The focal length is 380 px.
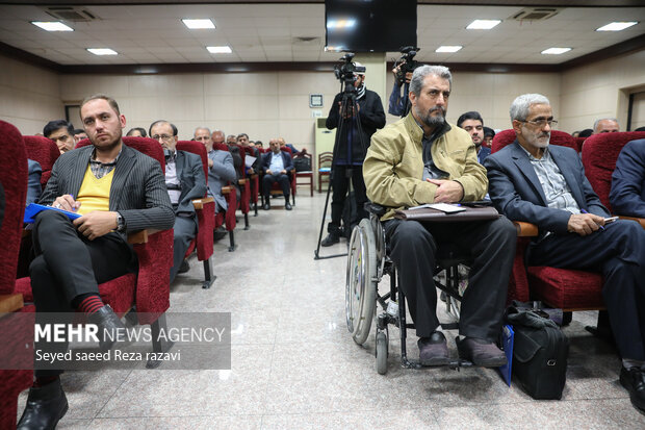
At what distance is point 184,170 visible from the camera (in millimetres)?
2666

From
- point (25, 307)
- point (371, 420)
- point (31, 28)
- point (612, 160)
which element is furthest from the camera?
point (31, 28)

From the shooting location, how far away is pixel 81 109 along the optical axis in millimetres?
1697

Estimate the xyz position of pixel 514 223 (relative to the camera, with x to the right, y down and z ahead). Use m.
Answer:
(0.79, 0.03, 1.57)

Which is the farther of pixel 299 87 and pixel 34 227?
pixel 299 87

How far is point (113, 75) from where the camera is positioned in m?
9.16

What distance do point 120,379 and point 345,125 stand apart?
2.55 m

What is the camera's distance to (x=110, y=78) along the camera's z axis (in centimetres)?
919

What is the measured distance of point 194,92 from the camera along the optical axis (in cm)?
931

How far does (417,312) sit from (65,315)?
4.11 feet

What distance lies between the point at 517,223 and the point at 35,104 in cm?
1023

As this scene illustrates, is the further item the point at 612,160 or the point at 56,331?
the point at 612,160

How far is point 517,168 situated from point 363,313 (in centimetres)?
99

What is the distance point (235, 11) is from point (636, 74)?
8.10 meters

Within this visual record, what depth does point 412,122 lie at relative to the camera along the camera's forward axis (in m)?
1.75

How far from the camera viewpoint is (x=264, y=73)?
9312 millimetres

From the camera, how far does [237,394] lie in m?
1.43

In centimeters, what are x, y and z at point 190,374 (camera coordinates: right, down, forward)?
(-54, 65, 157)

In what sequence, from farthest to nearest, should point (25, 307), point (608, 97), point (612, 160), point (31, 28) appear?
point (608, 97)
point (31, 28)
point (612, 160)
point (25, 307)

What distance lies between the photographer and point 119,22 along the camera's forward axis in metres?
6.30

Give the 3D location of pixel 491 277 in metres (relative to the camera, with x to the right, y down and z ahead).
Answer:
(0.64, 0.23, 1.44)

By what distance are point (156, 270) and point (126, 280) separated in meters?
0.13

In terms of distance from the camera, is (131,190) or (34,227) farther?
(131,190)
